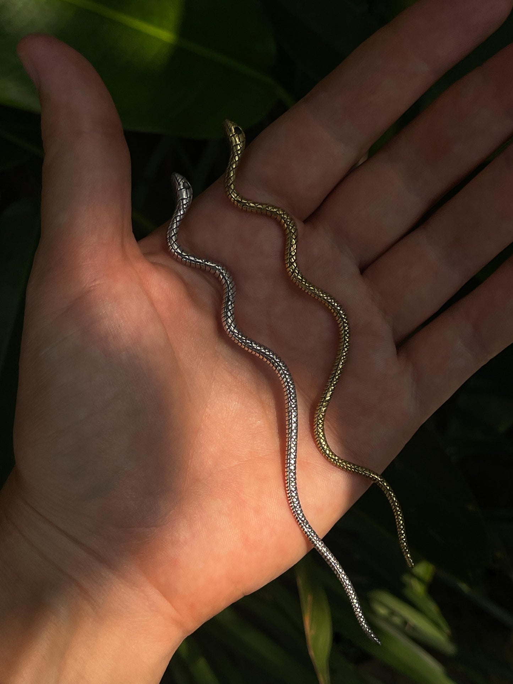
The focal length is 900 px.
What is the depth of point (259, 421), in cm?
23.3
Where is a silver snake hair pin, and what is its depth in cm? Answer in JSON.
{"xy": [287, 388], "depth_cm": 23.6}
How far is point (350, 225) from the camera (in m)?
0.251
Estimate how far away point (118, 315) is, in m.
0.209
